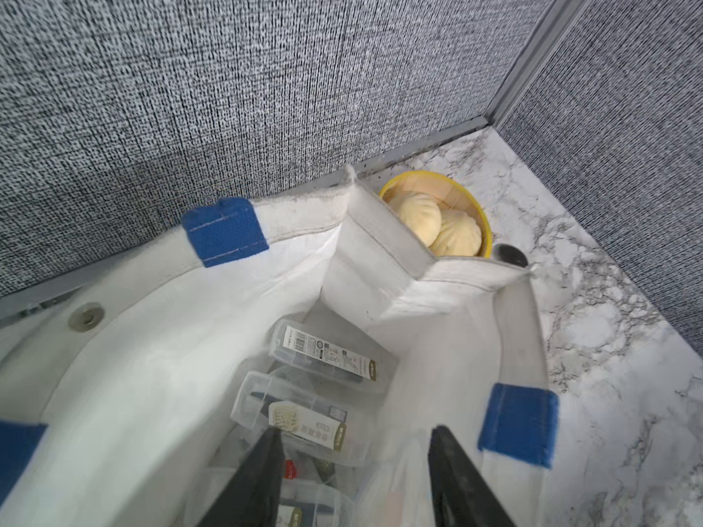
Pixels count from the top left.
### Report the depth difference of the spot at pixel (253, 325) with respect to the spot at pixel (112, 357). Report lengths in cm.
10.4 centimetres

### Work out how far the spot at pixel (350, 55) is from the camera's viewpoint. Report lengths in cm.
38.1 centimetres

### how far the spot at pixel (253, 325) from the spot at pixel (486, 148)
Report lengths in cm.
52.9 centimetres

